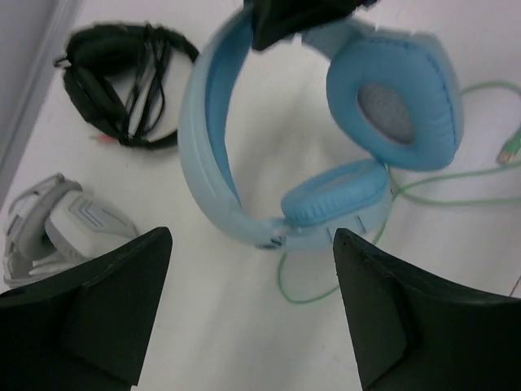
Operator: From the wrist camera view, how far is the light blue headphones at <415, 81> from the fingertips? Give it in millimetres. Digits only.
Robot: 138
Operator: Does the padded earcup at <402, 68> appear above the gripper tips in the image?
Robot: yes
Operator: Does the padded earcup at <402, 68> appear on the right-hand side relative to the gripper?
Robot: yes
